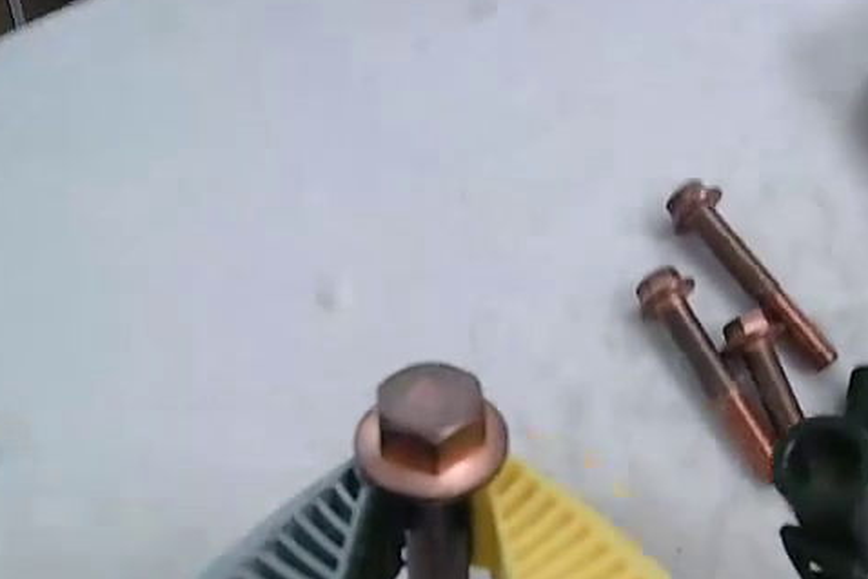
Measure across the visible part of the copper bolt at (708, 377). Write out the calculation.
Physical size ~ 7.7 cm
Edge pixels: (655, 273), (761, 478)
Size in the image = sqrt((761 - 655)**2 + (478 - 273)**2) = 231 px
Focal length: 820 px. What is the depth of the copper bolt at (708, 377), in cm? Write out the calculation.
Depth = focal length * physical size / size in the image = 820 * 7.7 / 231 = 27.3 cm
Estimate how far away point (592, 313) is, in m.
0.30
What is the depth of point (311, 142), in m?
0.39
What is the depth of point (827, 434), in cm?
15.2
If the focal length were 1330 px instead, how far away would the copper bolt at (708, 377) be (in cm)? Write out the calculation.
Depth = focal length * physical size / size in the image = 1330 * 7.7 / 231 = 44.3 cm
